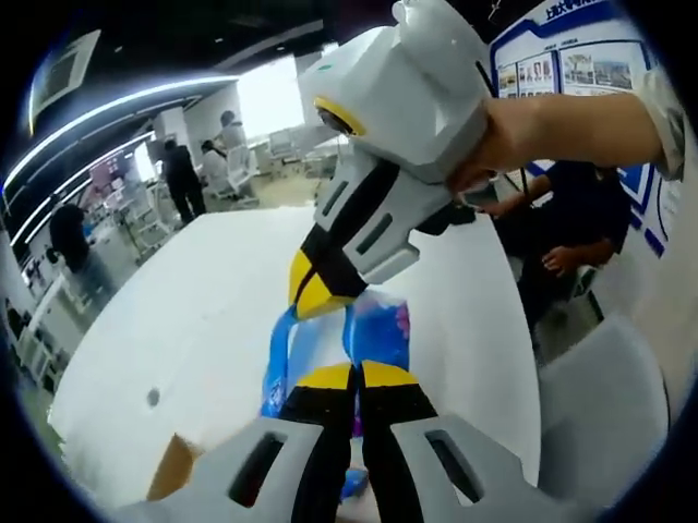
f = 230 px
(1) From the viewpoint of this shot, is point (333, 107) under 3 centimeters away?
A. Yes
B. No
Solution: B
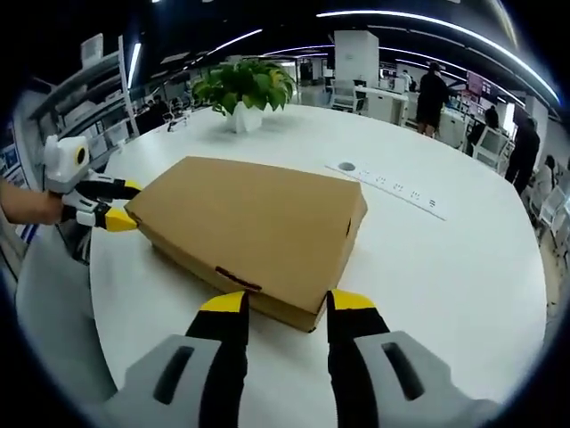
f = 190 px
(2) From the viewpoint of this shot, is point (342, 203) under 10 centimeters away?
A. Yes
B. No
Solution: B
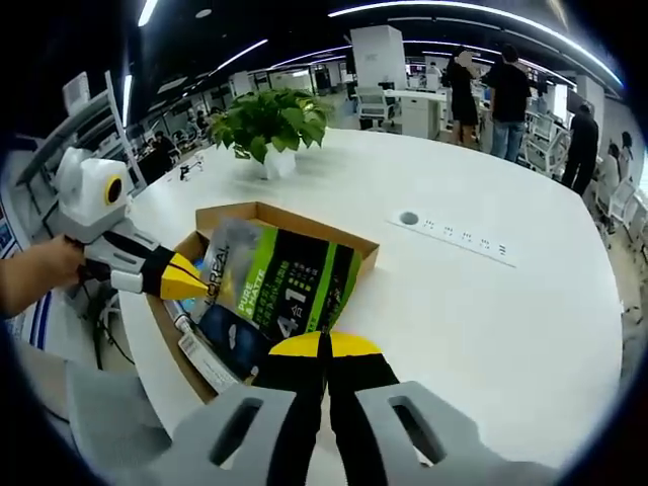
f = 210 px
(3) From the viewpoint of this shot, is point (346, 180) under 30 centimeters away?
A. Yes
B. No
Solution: B
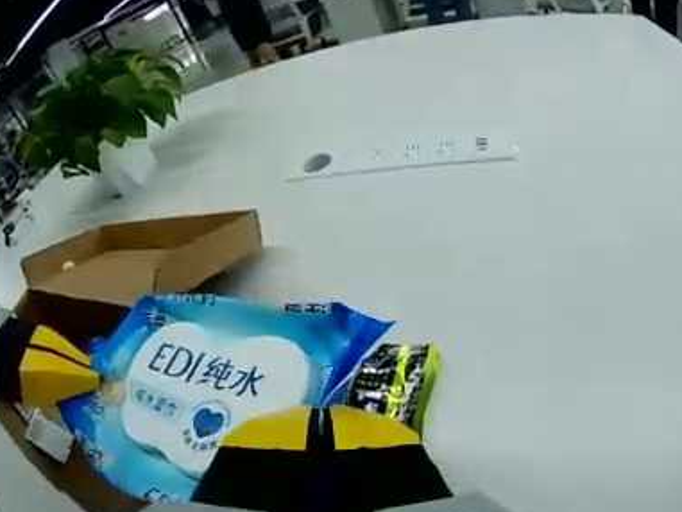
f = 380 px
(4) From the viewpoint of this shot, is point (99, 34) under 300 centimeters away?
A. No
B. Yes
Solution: A
